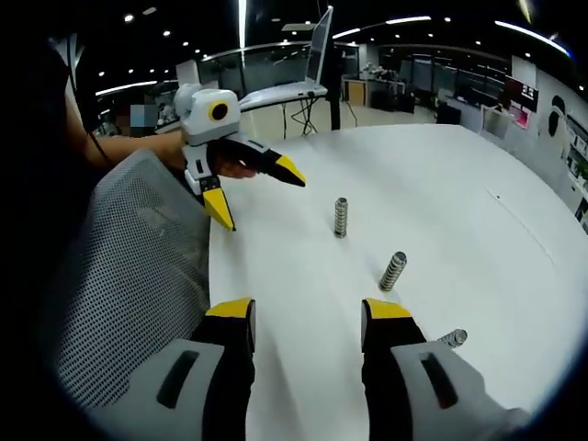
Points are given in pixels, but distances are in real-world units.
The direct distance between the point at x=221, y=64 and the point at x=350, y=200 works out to five hundred sixty-nine centimetres.
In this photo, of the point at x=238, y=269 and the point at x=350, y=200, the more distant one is the point at x=350, y=200.
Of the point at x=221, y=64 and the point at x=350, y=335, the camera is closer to the point at x=350, y=335.
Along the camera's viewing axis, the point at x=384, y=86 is three hundred eighty-five centimetres out.
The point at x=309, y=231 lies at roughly twenty-eight centimetres from the camera.
